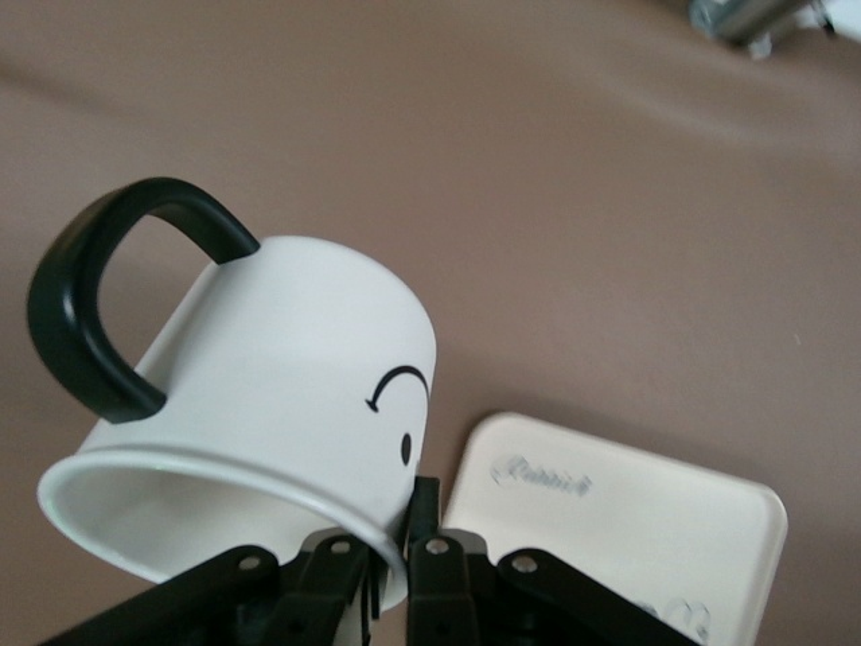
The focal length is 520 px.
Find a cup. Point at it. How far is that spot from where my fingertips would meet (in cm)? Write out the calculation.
Where the fingertips would meet: at (402, 525), depth: about 16.4 cm
Cup: at (264, 424), depth: about 11.9 cm
Ahead = object depth - fingertip depth = 11.9 - 16.4 = -4.5 cm
Right of the fingertips: about -2.9 cm
Down from the fingertips: about -4.0 cm
Straight-line distance = sqrt(ahead^2 + right^2 + down^2) = sqrt((-4.5)^2 + (-2.9)^2 + (-4.0)^2) = 6.7 cm
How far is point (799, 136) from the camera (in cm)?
47.3
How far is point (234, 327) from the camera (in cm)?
13.3
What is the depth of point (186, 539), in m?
0.165
